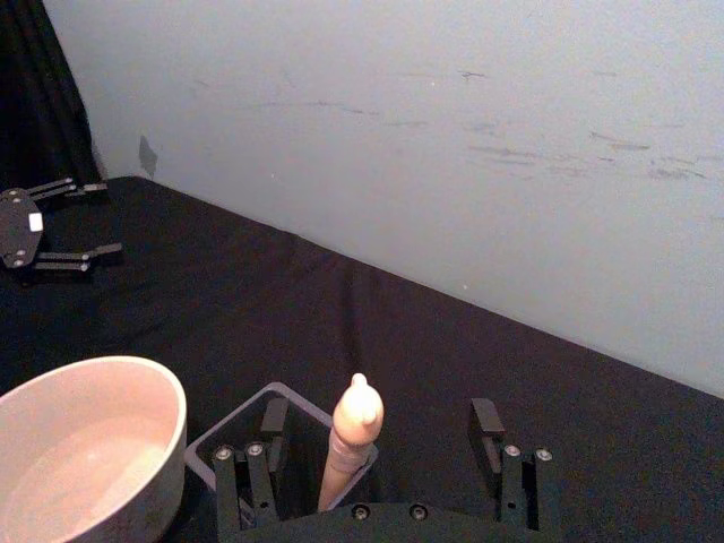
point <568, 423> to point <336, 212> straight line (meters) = 0.333
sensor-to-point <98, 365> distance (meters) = 0.300
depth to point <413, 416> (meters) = 0.339
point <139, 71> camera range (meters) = 0.671
